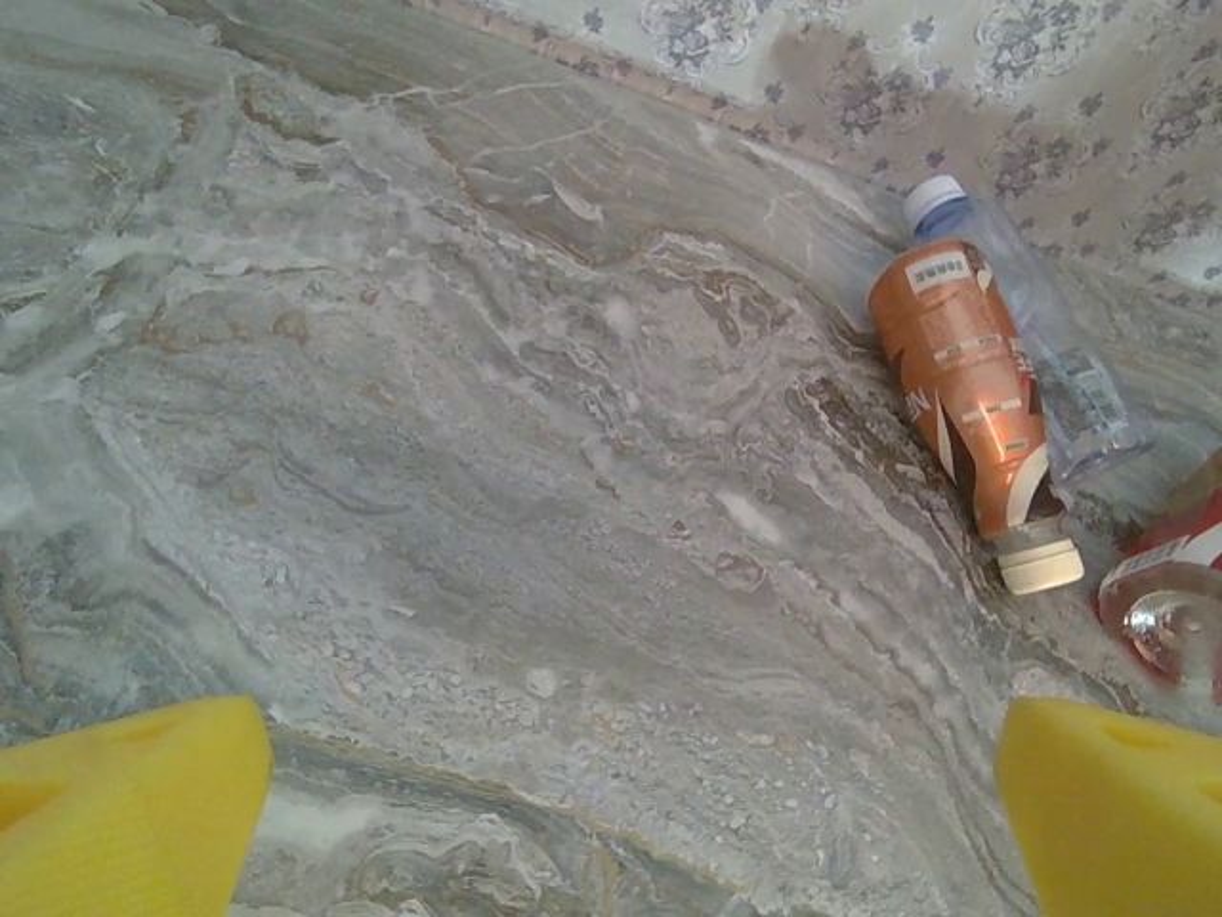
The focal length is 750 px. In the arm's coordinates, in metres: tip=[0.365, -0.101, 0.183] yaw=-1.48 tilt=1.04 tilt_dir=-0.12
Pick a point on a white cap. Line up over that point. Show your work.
White cap: pixel (940, 190)
Where the gripper would land: (449, 847)
Offset right in the picture ≈ 0.222 m
Offset up in the picture ≈ 0.328 m
Picture right, in the arm's axes = (cos(yaw), sin(yaw)) = (cos(-1.48), sin(-1.48)) = (0.091, -0.996)
Picture up, in the arm's axes = (-sin(yaw), cos(yaw)) = (0.996, 0.091)
Move = offset right × picture right + offset up × picture up = 0.222 × (0.091, -0.996) + 0.328 × (0.996, 0.091) = (0.347, -0.191) m
Target = tip + move = (0.365, -0.101) + (0.347, -0.191) = (0.712, -0.292) m
Distance to move = √(0.347² + (-0.191)²) = 0.396 m
Lined up before the move (within 0.02 m)? 0.396 ≥ 0.02, so no
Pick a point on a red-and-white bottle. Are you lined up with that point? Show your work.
Red-and-white bottle: pixel (1159, 600)
Where the gripper would land: (449, 847)
Offset right in the picture ≈ 0.289 m
Offset up in the picture ≈ 0.101 m
Picture right, in the arm's axes = (cos(yaw), sin(yaw)) = (cos(-1.48), sin(-1.48)) = (0.091, -0.996)
Picture up, in the arm's axes = (-sin(yaw), cos(yaw)) = (0.996, 0.091)
Move = offset right × picture right + offset up × picture up = 0.289 × (0.091, -0.996) + 0.101 × (0.996, 0.091) = (0.127, -0.279) m
Target = tip + move = (0.365, -0.101) + (0.127, -0.279) = (0.492, -0.380) m
Distance to move = √(0.127² + (-0.279)²) = 0.307 m
Lined up (within 0.02 m)? 0.307 ≥ 0.02, so no
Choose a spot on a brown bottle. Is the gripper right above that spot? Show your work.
Brown bottle: pixel (948, 333)
Where the gripper would land: (449, 847)
Offset right in the picture ≈ 0.190 m
Offset up in the picture ≈ 0.210 m
Picture right, in the arm's axes = (cos(yaw), sin(yaw)) = (cos(-1.48), sin(-1.48)) = (0.091, -0.996)
Picture up, in the arm's axes = (-sin(yaw), cos(yaw)) = (0.996, 0.091)
Move = offset right × picture right + offset up × picture up = 0.190 × (0.091, -0.996) + 0.210 × (0.996, 0.091) = (0.226, -0.170) m
Target = tip + move = (0.365, -0.101) + (0.226, -0.170) = (0.591, -0.271) m
Distance to move = √(0.226² + (-0.170)²) = 0.283 m
Lined up (within 0.02 m)? 0.283 ≥ 0.02, so no
